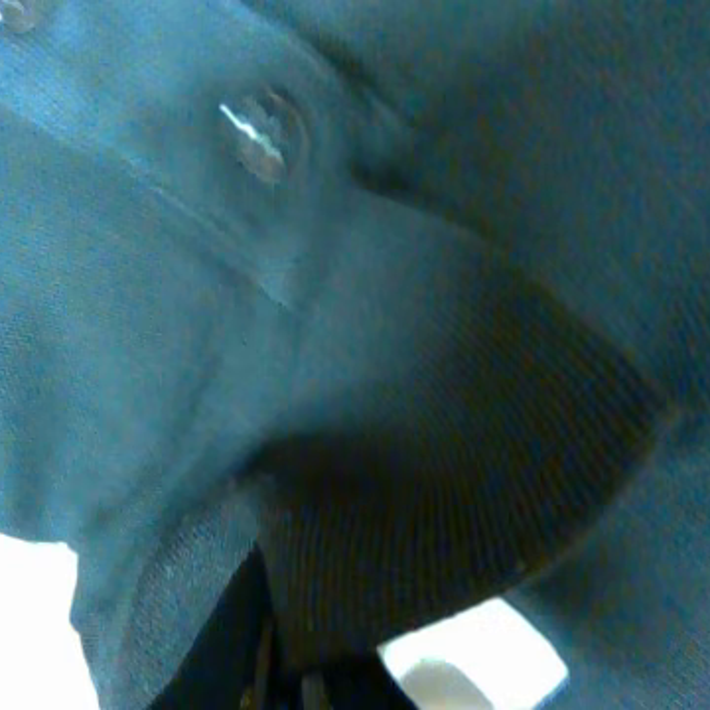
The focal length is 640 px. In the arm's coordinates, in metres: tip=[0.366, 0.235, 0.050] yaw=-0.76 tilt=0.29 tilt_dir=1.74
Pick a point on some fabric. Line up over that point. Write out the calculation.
Fabric: pixel (557, 304)
Where the gripper would land: (314, 504)
Gap right in the picture ≈ 0.036 m
Gap up in the picture ≈ 0.042 m
Picture right, in the arm's axes = (cos(yaw), sin(yaw)) = (cos(-0.76), sin(-0.76)) = (0.725, -0.689)
Picture up, in the arm's axes = (-sin(yaw), cos(yaw)) = (0.689, 0.725)
Move = gap right × picture right + gap up × picture up = 0.036 × (0.725, -0.689) + 0.042 × (0.689, 0.725) = (0.055, 0.006) m
Goal = tip + move = (0.366, 0.235) + (0.055, 0.006) = (0.421, 0.241) m
Length of the move = √(0.055² + 0.006²) = 0.055 m
Lined up already (within 0.02 m)? 0.055 ≥ 0.02, so no
